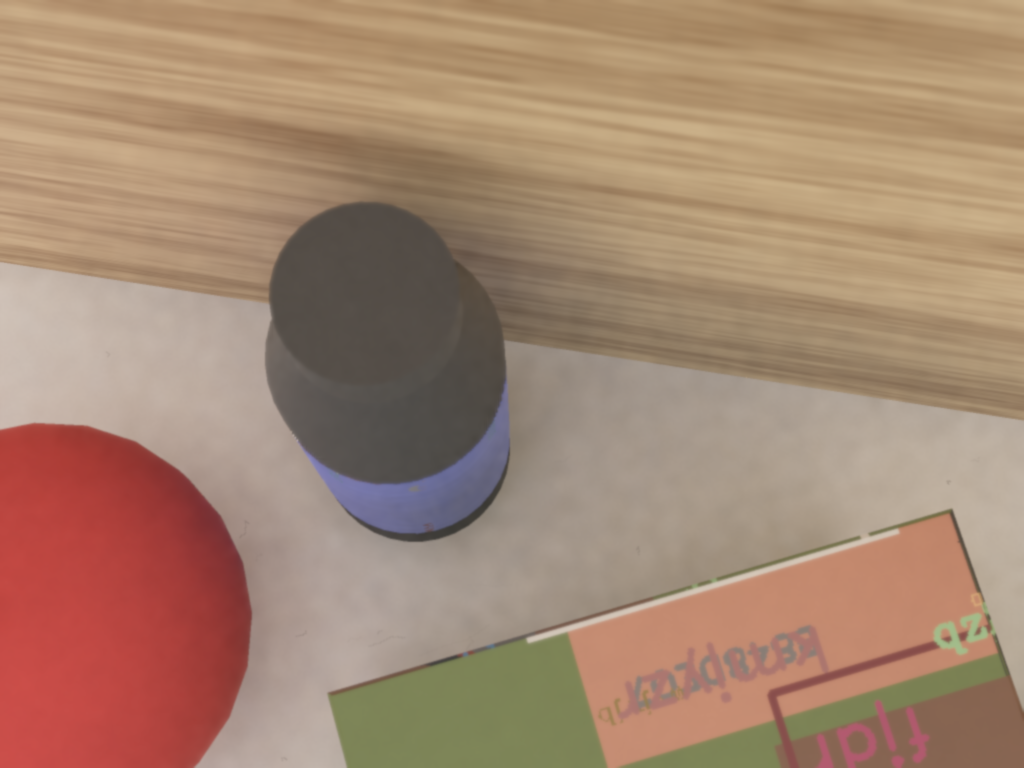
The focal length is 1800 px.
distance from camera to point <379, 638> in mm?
404
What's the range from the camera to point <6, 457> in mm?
346
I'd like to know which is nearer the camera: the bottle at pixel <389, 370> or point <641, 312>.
bottle at pixel <389, 370>
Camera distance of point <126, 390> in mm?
417
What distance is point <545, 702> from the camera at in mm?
322
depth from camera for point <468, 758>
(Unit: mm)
320
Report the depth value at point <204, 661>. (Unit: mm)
347
